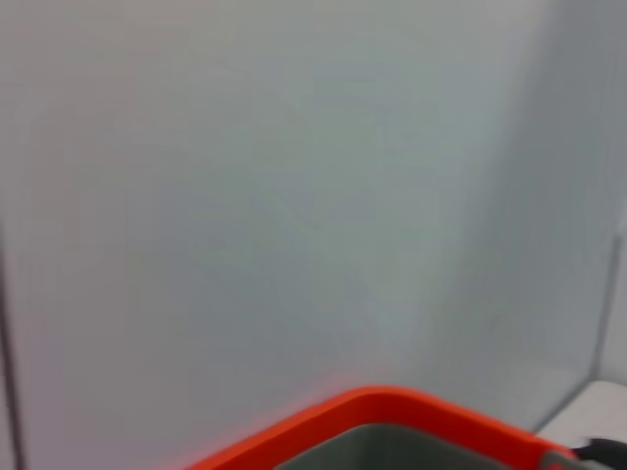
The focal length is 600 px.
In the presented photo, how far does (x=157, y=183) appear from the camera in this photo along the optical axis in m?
0.267

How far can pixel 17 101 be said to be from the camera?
0.217 metres

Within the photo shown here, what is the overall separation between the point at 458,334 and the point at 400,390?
0.132 meters

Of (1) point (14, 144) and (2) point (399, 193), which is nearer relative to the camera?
(1) point (14, 144)

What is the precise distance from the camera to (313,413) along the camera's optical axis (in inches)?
14.91

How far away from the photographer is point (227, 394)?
1.085 feet

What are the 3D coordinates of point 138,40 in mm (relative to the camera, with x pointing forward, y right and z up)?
(246, -69, 81)

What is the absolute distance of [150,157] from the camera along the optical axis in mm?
262

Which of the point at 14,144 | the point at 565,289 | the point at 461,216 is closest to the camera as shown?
the point at 14,144

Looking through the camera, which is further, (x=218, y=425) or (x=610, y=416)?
(x=610, y=416)

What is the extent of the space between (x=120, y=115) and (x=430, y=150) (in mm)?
246

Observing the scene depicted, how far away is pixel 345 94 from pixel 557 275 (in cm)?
43.5

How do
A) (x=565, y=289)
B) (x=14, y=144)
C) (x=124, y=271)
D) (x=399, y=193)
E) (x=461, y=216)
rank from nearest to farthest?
(x=14, y=144) < (x=124, y=271) < (x=399, y=193) < (x=461, y=216) < (x=565, y=289)

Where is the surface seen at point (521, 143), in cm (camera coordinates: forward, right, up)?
(54.1, 19.3, 8.6)

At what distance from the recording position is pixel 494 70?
47.3cm

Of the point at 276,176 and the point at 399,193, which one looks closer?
the point at 276,176

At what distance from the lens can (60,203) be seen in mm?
237

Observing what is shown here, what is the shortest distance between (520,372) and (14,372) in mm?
547

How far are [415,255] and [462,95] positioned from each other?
12.4 centimetres

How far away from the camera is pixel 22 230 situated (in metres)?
0.229

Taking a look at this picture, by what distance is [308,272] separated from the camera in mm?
358

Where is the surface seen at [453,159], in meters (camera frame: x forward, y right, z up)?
(0.456, 0.111, 0.061)

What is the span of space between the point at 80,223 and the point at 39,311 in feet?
0.126
